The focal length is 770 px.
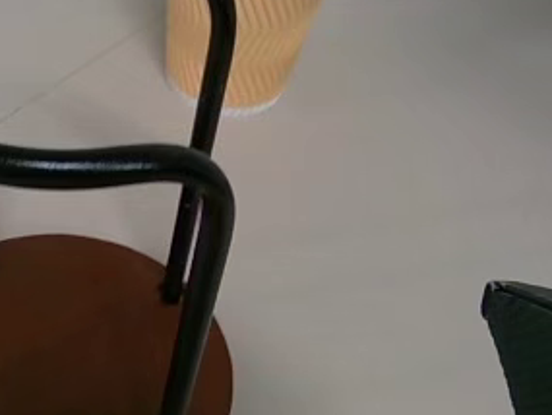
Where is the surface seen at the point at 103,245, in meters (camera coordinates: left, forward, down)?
(0.060, 0.262, 0.013)

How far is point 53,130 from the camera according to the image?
1.028 feet

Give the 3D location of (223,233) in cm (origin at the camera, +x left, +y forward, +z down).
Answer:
(1.0, 14.3, 0.5)

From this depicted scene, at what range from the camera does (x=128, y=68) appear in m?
0.355

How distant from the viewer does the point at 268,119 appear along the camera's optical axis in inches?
13.72

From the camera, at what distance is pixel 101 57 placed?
357mm

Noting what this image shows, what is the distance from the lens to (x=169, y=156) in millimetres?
123

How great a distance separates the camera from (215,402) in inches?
8.92

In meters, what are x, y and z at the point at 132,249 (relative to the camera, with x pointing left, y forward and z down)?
(0.052, 0.271, 0.015)

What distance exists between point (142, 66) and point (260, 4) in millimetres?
76

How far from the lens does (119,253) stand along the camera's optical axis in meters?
0.261

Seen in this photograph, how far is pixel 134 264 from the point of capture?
258 mm

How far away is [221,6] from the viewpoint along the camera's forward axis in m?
0.185
